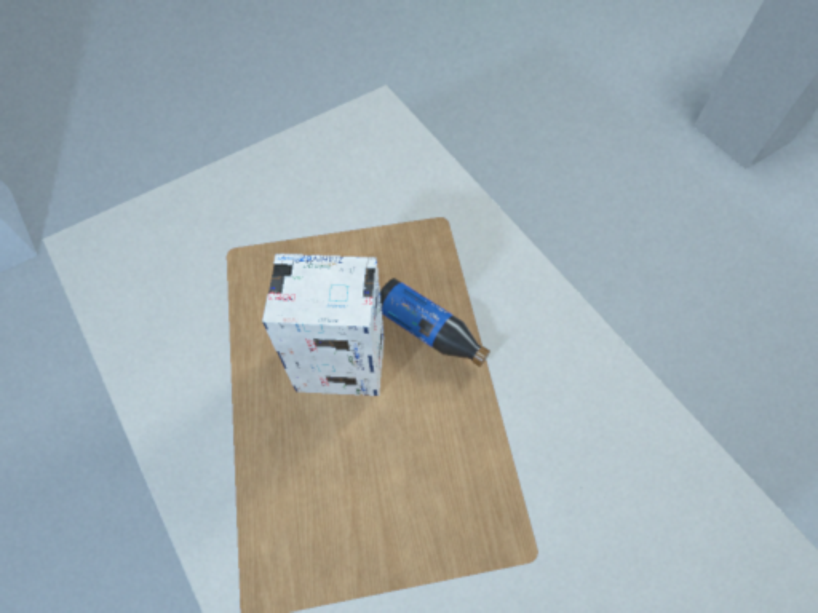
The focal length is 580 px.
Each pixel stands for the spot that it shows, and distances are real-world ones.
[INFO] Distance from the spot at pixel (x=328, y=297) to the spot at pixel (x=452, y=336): 23.7cm
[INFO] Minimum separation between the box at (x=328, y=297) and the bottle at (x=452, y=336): 2.2cm
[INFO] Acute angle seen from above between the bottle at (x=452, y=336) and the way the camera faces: 53°
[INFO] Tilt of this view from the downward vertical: 29°
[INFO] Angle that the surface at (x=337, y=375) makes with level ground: 90°
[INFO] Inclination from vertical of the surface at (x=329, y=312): 90°
